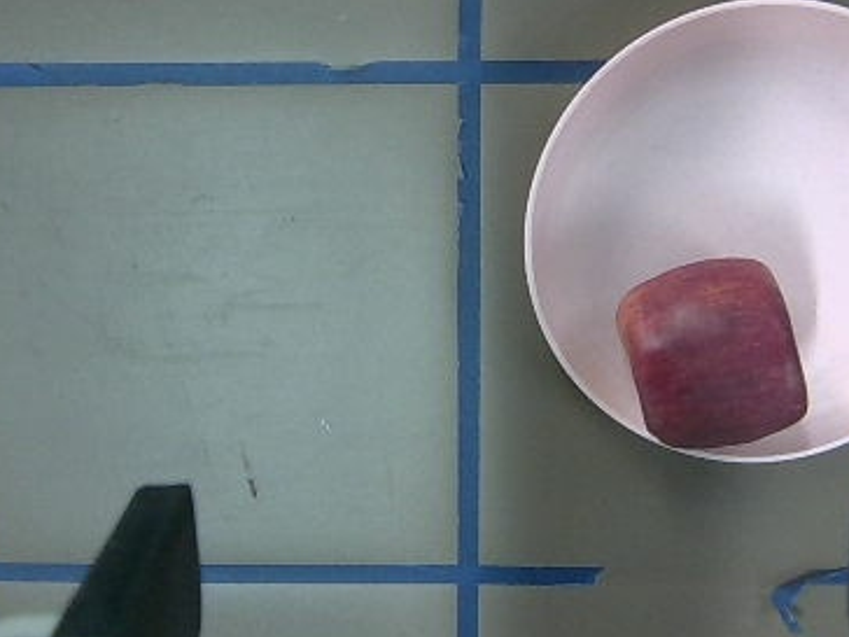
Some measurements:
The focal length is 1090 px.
Query: A puck slides from the bowl seen at (x=780, y=131) horizontally toward the left border of the image. Will it go over the image's central vertical line?
a: no
b: yes
Result: b: yes
Query: On a round trip from its current spot to the apple and back, does the gripper's return leg head left in the camera view?
a: yes
b: no
Result: a: yes
Query: Coming at the apple from the side opposite the gripper: is that from the left or right in the image?
a: left
b: right
Result: b: right
Query: Turning the picture 90 degrees clockwise into portrait, which half would hold the bowl seen at (x=780, y=131), the top or bottom?
a: bottom
b: top
Result: a: bottom
